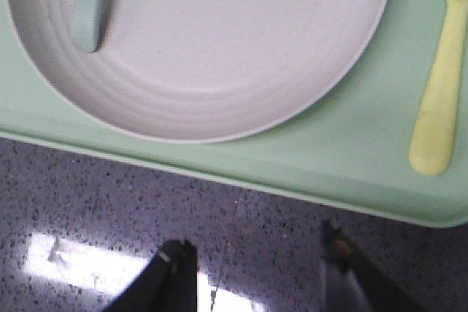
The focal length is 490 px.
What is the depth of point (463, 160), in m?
0.282
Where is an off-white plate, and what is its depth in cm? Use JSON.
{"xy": [245, 10], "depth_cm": 30.7}
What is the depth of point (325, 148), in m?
0.290
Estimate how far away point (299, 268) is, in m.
0.281
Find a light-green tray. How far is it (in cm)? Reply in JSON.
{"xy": [339, 155], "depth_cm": 28.8}
